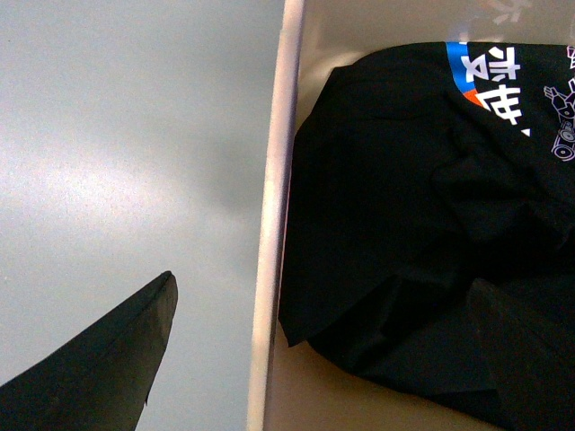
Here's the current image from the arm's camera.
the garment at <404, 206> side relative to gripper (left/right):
Right.
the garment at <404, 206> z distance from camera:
22.7 cm.
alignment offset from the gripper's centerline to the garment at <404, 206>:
Right by 6.5 cm; down by 3.9 cm.
